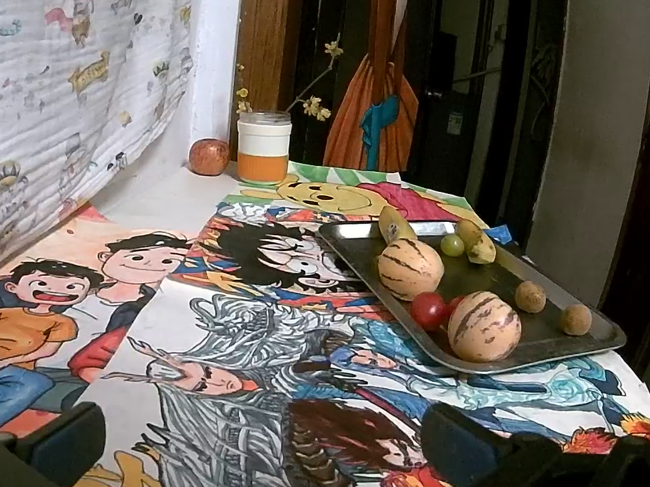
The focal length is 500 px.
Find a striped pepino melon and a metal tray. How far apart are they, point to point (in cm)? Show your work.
Striped pepino melon: pixel (408, 266), depth ≈ 39.2 cm
Metal tray: pixel (537, 326), depth ≈ 38.0 cm
Difference across the image ≈ 13.0 cm
Depth difference = 39.2 - 38.0 = 1.2 cm
Straight-line distance = √(difference across the image² + depth difference²) = √(13.0² + 1.2²) = 13.1 cm
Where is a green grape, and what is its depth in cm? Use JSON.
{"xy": [452, 244], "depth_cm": 51.3}
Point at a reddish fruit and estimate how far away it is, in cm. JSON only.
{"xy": [430, 310], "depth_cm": 35.8}
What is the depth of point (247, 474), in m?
0.208
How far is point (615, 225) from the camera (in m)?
1.125
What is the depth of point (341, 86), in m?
1.102
